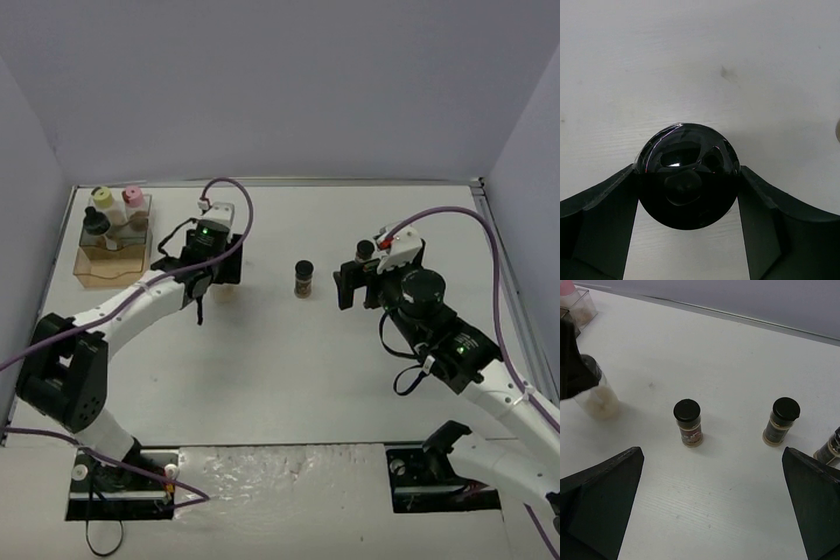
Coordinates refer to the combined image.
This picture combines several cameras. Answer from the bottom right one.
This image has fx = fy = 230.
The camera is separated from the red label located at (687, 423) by 35.0 centimetres.
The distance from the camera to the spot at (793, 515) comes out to 36.5 centimetres.
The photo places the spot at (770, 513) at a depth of 36.9 centimetres.
